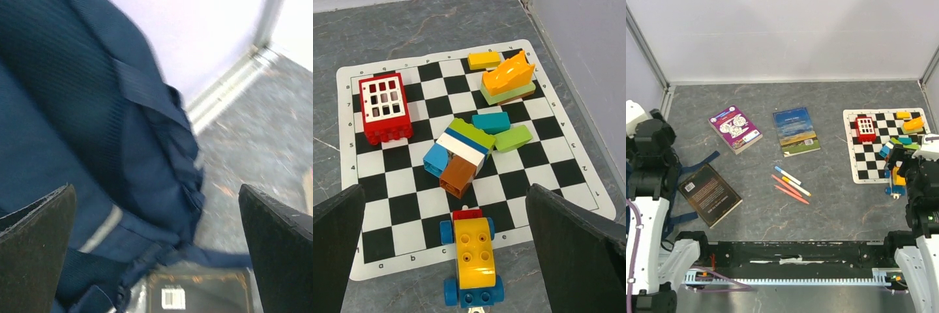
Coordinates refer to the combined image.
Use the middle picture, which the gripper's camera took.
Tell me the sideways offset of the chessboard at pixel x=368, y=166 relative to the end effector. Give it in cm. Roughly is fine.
11 left

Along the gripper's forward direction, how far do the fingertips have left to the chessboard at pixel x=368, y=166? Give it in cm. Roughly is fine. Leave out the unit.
15

